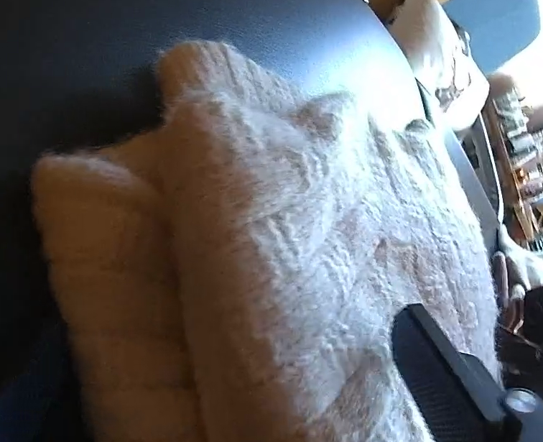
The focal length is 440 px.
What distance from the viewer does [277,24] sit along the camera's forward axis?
26.5 centimetres

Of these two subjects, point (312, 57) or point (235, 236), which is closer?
point (235, 236)

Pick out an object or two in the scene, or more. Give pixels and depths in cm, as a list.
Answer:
- folded cream knitted sweater (274, 305): 9.9 cm

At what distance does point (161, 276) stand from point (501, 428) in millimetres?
86

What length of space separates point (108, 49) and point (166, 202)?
0.082m

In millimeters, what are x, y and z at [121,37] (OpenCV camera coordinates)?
(-59, -73, 158)

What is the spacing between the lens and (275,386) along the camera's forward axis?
0.298ft

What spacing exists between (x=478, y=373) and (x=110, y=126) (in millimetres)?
136

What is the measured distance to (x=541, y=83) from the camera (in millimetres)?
1593

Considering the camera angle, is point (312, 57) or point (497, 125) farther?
point (497, 125)

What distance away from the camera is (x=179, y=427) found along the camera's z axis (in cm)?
9.6

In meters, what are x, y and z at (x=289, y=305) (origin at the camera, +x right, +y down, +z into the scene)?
(0.004, 0.020, 0.101)

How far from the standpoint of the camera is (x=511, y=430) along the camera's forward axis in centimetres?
7.3

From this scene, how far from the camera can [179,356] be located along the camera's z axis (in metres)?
0.103

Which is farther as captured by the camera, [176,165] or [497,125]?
[497,125]

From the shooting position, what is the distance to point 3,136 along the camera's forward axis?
112mm

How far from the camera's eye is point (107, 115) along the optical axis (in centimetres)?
14.5

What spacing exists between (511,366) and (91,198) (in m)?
0.348
